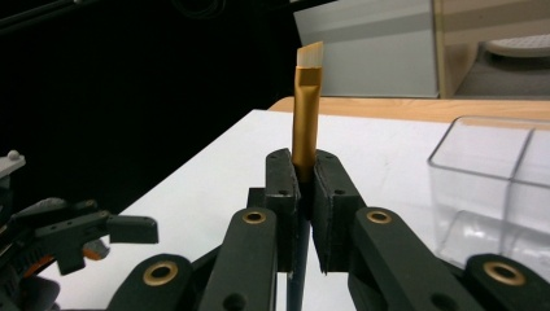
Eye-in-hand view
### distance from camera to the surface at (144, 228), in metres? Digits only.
0.237

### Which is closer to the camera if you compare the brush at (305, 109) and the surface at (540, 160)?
brush at (305, 109)

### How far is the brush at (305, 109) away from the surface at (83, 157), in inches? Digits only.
49.8

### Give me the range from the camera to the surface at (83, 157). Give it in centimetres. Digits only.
109.8

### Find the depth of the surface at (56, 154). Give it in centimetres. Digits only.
103.2

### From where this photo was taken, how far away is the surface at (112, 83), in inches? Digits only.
44.7

